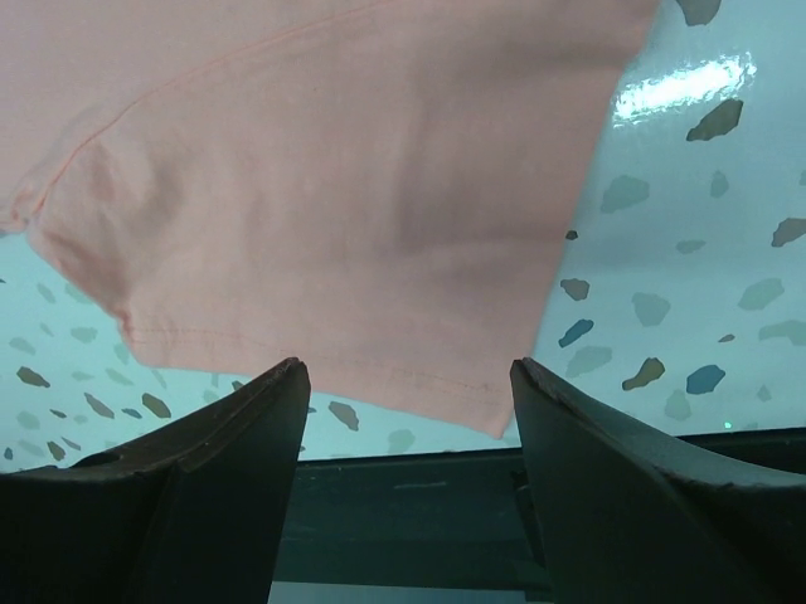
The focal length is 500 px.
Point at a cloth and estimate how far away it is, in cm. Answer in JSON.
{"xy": [345, 195], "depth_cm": 17.8}
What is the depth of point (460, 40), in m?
0.143
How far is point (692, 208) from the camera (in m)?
0.156
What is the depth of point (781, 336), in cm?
17.5
